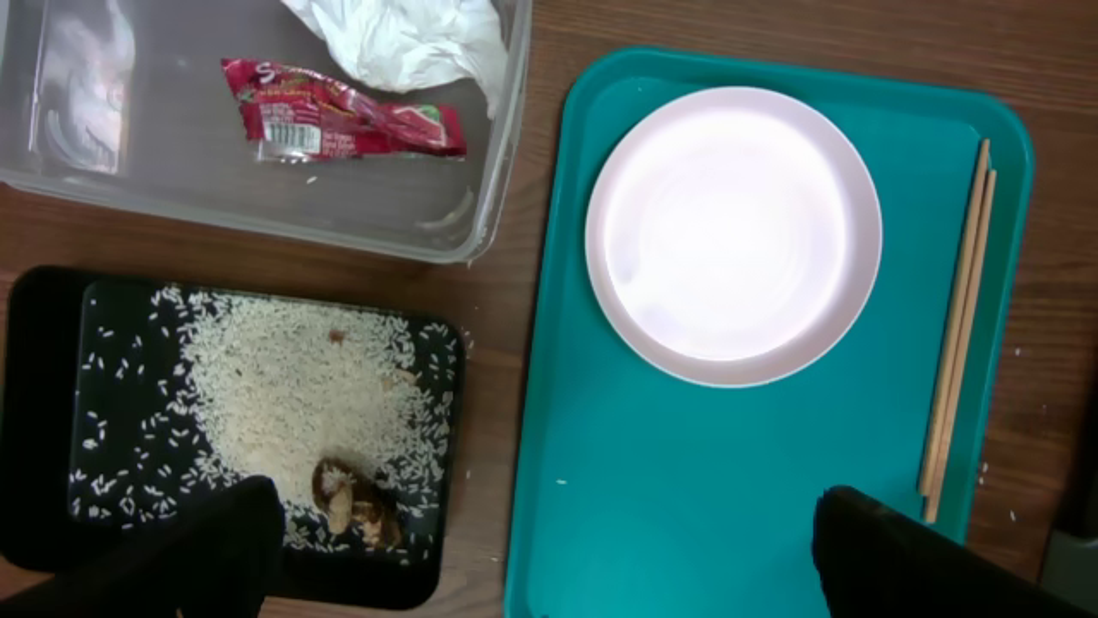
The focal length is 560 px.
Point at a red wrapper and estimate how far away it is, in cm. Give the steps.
Location: (343, 112)
Opposite edges: (238, 108), (457, 121)
Size in the image = sqrt((457 - 238)**2 + (121 - 108)**2) = 219 px
Real size ~ 12.8 cm
Distance = focal length * real size / size in the image = 560 * 12.8 / 219 = 32.7 cm
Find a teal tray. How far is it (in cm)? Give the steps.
Location: (687, 481)
Opposite edges: (534, 326), (991, 389)
Size in the image = sqrt((991 - 534)**2 + (389 - 326)**2) = 461 px
Real size ~ 30.6 cm
Distance = focal length * real size / size in the image = 560 * 30.6 / 461 = 37.2 cm
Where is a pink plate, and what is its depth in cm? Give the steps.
Location: (736, 232)
Opposite edges: (734, 88), (734, 387)
Size in the image = 387 - 88 = 299 px
Real size ~ 19.0 cm
Distance = focal length * real size / size in the image = 560 * 19.0 / 299 = 35.6 cm
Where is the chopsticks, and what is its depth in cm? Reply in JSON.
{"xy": [956, 327], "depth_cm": 37.2}
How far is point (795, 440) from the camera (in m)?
0.379
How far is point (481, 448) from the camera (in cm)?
37.7
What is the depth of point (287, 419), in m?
0.369
